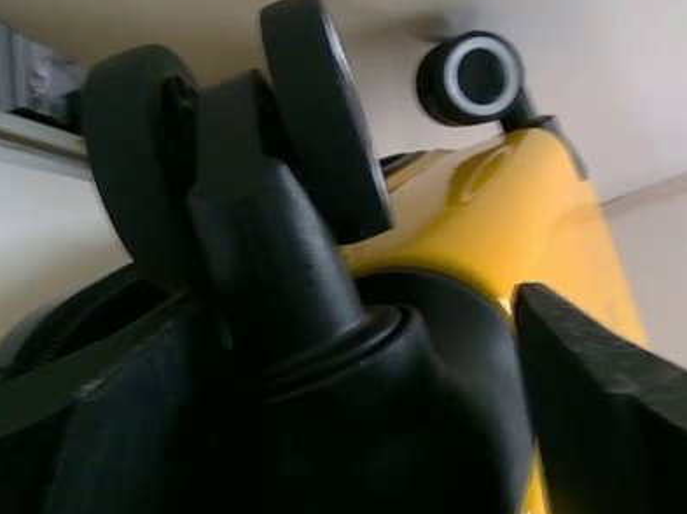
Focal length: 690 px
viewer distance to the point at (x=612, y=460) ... 8.1 centimetres
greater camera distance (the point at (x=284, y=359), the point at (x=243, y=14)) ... The point at (x=243, y=14)
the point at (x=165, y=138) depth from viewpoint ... 13.3 centimetres
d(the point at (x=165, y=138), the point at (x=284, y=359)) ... 4.8 centimetres
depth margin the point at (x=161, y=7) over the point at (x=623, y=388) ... 24.5 centimetres
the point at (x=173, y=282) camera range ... 13.4 centimetres
